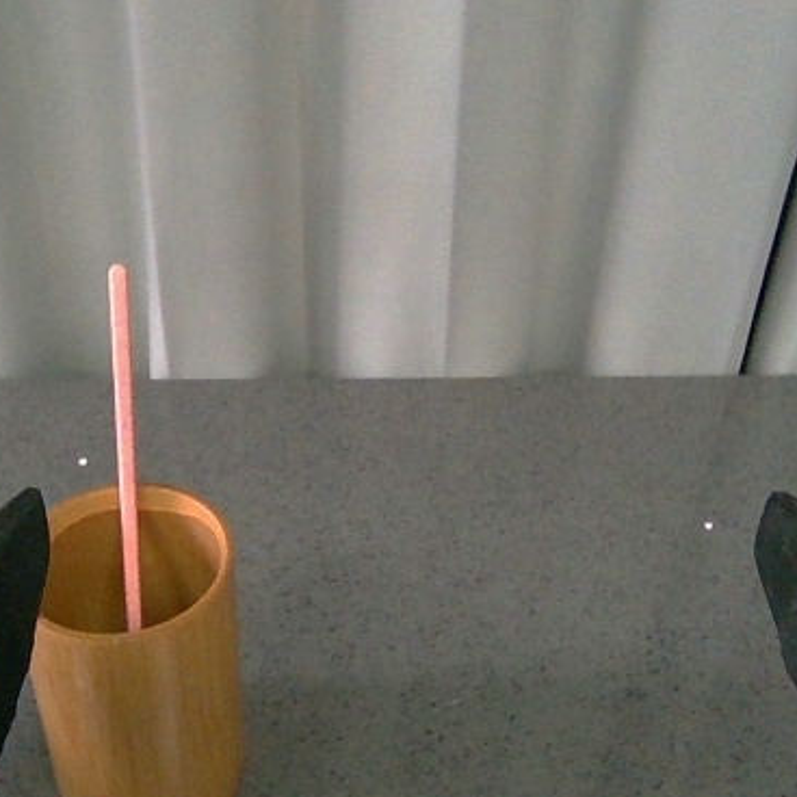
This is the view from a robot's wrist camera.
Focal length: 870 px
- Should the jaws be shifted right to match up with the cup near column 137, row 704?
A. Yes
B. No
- B
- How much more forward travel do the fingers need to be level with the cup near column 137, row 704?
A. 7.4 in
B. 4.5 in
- B
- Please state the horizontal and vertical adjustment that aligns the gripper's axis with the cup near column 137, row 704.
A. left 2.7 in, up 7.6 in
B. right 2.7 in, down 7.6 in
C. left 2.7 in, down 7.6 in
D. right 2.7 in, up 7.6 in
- C
